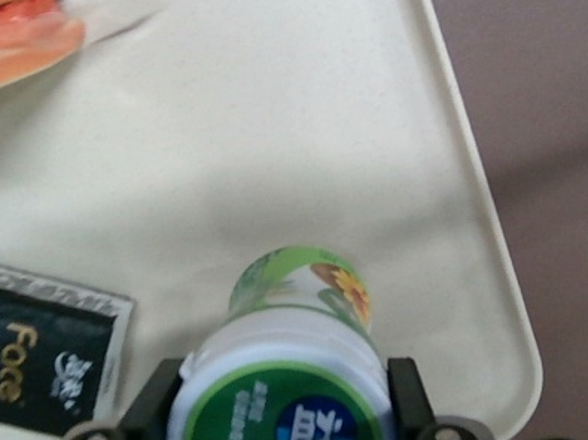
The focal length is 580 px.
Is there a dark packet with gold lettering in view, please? Yes, there is a dark packet with gold lettering at the left.
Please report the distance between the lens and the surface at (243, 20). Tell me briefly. 8.4 inches, roughly.
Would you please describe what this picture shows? A black gripper holds a white and green container over a pale tray, with a dark packet and part of a reddish-orange item on the left.
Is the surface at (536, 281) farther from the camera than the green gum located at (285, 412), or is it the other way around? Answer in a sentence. The more distant is the surface at (536, 281).
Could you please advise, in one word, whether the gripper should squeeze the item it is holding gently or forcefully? Gently
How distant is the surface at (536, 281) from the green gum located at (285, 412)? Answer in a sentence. I get 5.6 inches.
